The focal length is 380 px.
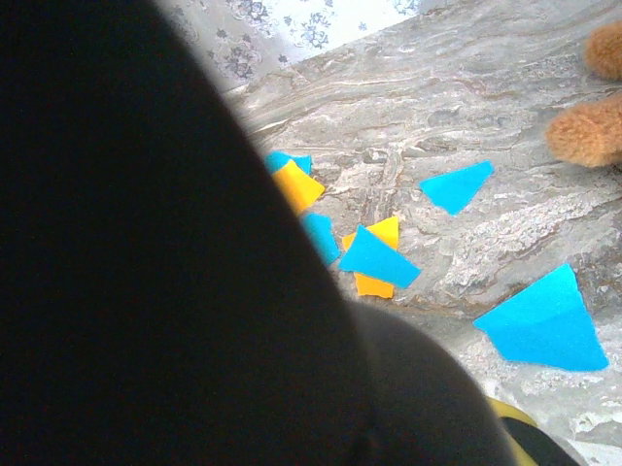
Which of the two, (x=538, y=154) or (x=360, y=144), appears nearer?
(x=538, y=154)

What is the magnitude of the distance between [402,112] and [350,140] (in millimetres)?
65

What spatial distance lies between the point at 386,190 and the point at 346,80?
186mm

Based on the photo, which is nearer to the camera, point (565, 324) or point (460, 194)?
point (565, 324)

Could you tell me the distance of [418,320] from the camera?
0.303 metres

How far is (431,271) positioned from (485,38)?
11.45 inches

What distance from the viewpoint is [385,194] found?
1.225ft

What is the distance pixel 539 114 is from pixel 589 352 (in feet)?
0.720

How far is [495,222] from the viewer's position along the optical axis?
0.318 metres

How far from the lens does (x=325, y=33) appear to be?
1.651 feet

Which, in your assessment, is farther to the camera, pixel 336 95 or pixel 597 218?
pixel 336 95

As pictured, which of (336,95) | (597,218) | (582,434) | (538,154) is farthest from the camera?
(336,95)

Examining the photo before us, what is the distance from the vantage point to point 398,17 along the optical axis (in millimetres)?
491

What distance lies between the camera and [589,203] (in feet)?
0.977

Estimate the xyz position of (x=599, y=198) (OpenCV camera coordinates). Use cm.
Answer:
(22.7, -2.8, 29.7)

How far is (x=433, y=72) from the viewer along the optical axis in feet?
1.409

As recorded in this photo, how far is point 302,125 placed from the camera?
1.530 feet

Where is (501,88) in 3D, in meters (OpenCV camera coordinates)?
(0.193, -0.147, 0.383)

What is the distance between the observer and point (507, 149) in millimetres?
347

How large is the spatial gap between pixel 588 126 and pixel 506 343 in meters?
0.169

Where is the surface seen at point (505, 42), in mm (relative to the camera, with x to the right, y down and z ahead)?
(212, -210, 411)

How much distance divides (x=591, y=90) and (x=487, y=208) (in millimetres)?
152

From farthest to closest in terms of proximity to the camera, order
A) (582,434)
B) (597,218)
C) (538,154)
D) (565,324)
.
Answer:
(538,154) > (597,218) > (565,324) > (582,434)
